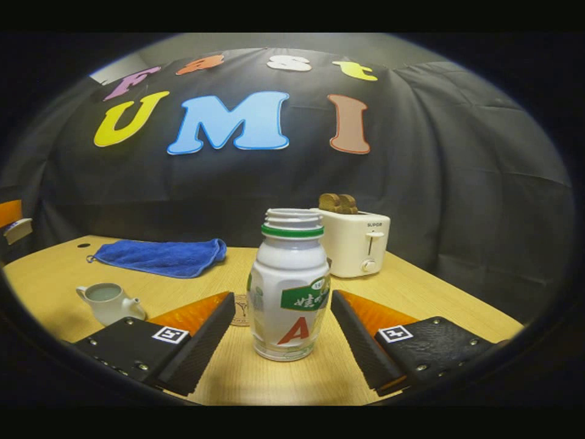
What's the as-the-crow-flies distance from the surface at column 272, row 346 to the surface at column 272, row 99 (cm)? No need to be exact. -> My estimate is 69 cm.
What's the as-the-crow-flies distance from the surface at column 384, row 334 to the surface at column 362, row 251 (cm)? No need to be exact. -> My estimate is 31 cm.
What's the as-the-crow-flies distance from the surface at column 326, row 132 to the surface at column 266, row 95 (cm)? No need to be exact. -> My estimate is 24 cm.
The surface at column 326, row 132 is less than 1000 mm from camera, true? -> Yes
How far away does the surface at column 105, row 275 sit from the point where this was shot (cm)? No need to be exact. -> The camera is 26 cm from the surface at column 105, row 275.
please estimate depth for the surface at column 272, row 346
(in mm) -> Its depth is about 140 mm.
